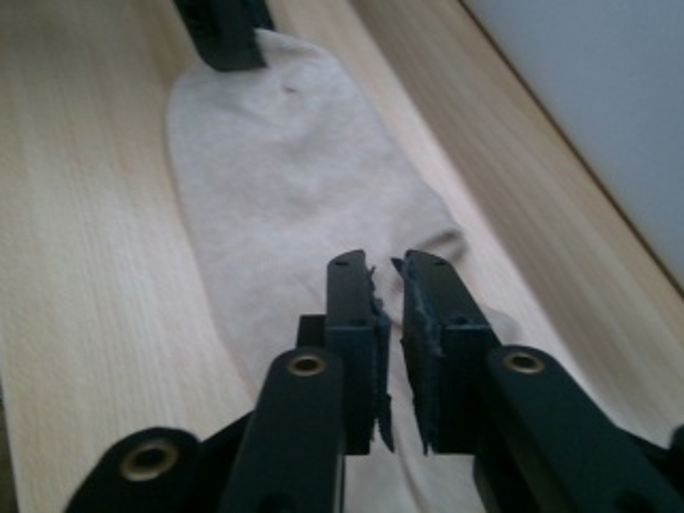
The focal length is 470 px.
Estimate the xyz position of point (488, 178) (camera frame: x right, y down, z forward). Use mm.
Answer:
(56, -30, 176)

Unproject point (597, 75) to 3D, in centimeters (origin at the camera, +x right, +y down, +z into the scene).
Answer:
(8.2, -5.8, 14.7)

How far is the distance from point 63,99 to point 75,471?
0.15m

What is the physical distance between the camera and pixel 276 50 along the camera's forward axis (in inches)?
8.00

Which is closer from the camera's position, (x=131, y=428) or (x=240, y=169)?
(x=131, y=428)

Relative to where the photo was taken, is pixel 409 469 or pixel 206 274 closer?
pixel 409 469

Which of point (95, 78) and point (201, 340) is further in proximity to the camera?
point (95, 78)

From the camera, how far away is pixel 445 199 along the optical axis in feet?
0.57

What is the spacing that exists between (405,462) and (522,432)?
3.89 inches

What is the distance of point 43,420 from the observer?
149 mm

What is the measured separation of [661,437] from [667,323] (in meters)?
0.04

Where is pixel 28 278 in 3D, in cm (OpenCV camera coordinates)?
(-11.3, 0.8, 16.8)

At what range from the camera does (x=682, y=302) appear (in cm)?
15.6

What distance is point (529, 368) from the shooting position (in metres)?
0.06

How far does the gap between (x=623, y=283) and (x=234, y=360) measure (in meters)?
0.14

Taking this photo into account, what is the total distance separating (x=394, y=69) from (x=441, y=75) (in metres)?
0.02

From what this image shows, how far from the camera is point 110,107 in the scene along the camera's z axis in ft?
0.64

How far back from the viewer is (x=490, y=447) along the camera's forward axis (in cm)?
6.6

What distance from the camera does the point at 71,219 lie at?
177mm

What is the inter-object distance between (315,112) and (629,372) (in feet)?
0.48

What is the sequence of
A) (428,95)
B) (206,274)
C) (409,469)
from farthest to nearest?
(428,95) → (206,274) → (409,469)

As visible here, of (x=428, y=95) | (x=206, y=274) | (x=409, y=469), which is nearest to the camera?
(x=409, y=469)

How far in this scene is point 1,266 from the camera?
171 millimetres
